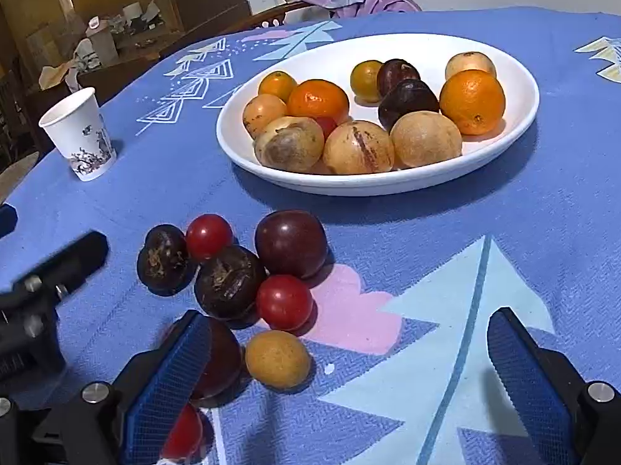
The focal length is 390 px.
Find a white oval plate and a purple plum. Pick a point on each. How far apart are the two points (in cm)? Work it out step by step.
White oval plate: at (523, 95), depth ~ 26.5 cm
Purple plum: at (290, 244), depth ~ 18.9 cm
Difference across the image ~ 19.3 cm
Depth difference = 26.5 - 18.9 = 7.6 cm
Distance = sqrt(difference across the image**2 + depth difference**2) = sqrt(19.3**2 + 7.6**2) = 20.7 cm
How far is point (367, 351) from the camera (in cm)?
17.2
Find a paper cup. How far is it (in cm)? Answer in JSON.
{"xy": [79, 133], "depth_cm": 31.1}
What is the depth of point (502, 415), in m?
0.14
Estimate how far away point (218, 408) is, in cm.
15.8
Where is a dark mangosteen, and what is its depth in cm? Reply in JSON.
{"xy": [163, 259], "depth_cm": 20.6}
